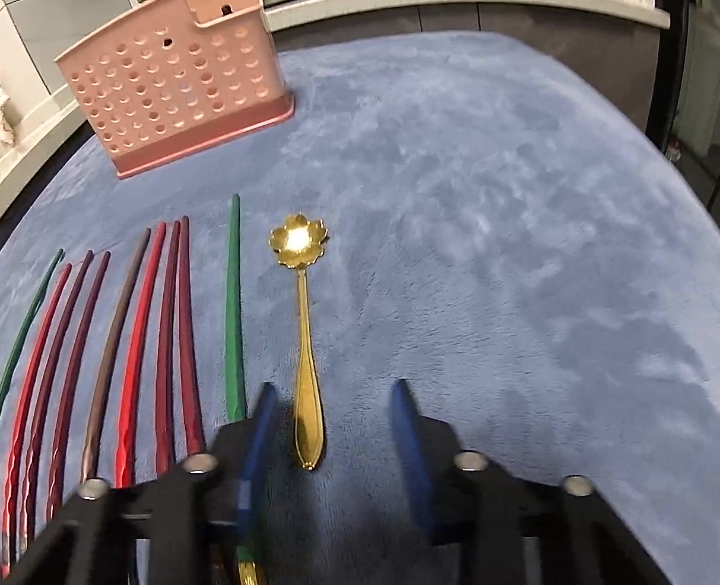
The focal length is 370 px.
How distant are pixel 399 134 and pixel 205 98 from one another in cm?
16.1

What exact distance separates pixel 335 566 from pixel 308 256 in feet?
0.430

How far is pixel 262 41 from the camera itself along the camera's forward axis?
0.231 metres

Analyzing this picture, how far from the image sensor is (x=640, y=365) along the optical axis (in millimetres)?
115

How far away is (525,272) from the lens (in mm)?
151

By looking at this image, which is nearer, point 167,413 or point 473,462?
point 473,462

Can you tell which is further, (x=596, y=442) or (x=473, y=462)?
(x=596, y=442)

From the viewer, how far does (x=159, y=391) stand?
0.453 ft

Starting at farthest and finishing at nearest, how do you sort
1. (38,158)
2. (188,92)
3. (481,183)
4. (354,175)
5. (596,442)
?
(38,158) → (188,92) → (354,175) → (481,183) → (596,442)

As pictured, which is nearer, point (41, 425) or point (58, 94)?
point (41, 425)

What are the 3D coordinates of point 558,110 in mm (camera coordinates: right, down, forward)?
(159, -144, 235)

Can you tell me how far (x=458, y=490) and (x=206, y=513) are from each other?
0.178 ft

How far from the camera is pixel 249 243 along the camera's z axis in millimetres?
191

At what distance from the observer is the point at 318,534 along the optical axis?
101 mm

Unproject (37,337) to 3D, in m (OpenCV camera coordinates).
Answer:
(-0.214, 0.029, 0.174)

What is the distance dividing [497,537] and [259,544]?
0.085m

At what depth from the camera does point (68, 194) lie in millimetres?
317

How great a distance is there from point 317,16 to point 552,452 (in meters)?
0.713

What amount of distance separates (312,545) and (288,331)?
0.086 m

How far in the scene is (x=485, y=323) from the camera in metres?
0.140

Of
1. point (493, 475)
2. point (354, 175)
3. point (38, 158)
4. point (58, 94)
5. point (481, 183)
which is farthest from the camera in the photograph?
point (58, 94)

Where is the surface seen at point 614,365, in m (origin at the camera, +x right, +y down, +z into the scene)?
(0.101, 0.027, 0.118)

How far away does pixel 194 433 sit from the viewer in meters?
0.126
